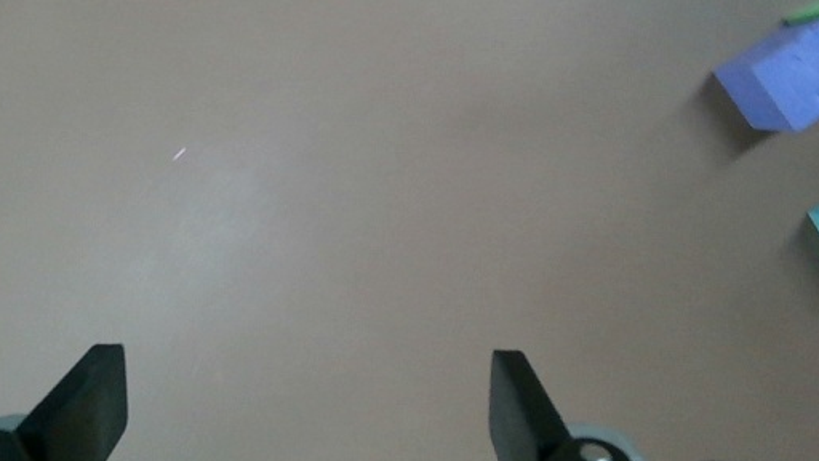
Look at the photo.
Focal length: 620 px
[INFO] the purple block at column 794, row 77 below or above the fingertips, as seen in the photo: Above.
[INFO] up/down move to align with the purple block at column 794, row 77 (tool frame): Up: 8.8 cm.
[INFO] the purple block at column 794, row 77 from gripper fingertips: 44.9 cm.
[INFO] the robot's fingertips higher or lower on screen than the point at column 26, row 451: Higher.
